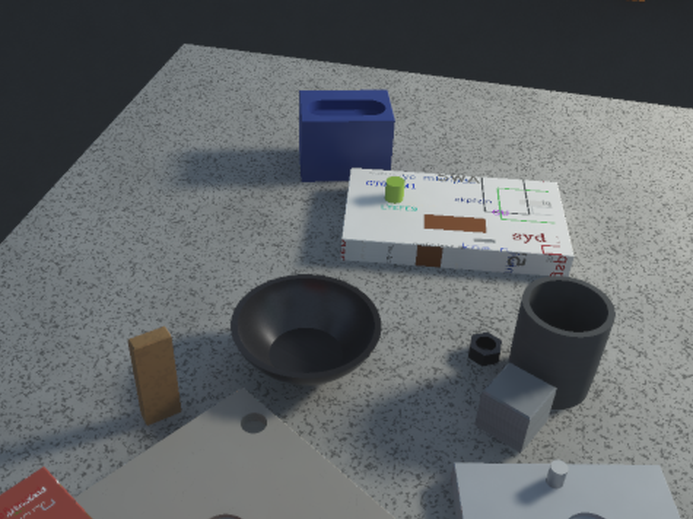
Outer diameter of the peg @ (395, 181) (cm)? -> 1.5 centimeters
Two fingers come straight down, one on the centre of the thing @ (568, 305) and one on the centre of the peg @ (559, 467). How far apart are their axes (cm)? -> 8.7 centimeters
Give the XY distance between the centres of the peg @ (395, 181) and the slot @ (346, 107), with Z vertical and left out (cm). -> 8.2 centimeters
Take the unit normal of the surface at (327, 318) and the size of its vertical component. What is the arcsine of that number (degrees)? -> 42 degrees
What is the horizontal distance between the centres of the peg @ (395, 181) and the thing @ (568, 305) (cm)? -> 18.8 centimeters
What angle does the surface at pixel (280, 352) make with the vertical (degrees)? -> 90 degrees
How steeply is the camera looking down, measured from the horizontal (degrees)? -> 39 degrees
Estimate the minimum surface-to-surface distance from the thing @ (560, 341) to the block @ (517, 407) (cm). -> 0.6 centimeters
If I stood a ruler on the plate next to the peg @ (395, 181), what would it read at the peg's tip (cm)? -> 1.6 centimeters
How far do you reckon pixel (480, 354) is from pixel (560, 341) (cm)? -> 6.8 centimeters
